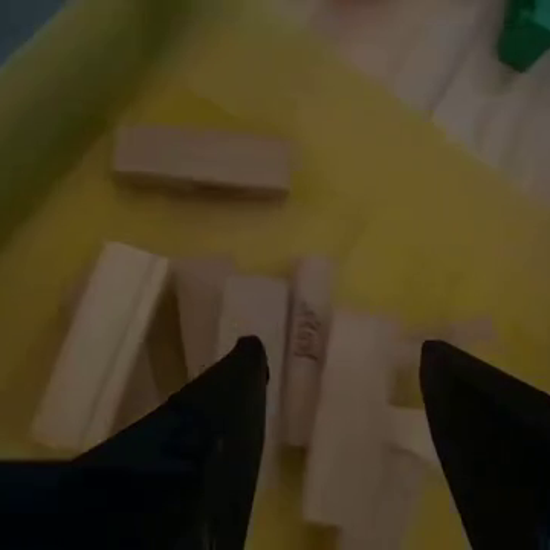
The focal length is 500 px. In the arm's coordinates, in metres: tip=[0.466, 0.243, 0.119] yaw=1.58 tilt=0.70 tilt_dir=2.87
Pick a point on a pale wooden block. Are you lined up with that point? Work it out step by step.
Pale wooden block: pixel (213, 159)
Where the gripper would land if lowered vertically: (283, 398)
Gap right in the image: about -0.032 m
Gap up in the image: about 0.101 m
Image right, in the arm's axes = (cos(yaw), sin(yaw)) = (cos(1.58), sin(1.58)) = (-0.009, 1.000)
Image up, in the arm's axes = (-sin(yaw), cos(yaw)) = (-1.000, -0.009)
Move = gap right * image right + gap up * image up = -0.032 * (-0.009, 1.000) + 0.101 * (-1.000, -0.009) = (-0.101, -0.033) m
Target = tip + move = (0.466, 0.243) + (-0.101, -0.033) = (0.365, 0.210) m
Distance to move = sqrt((-0.101)^2 + (-0.033)^2) = 0.106 m
Lined up (within 0.02 m)? 0.106 >= 0.02, so no
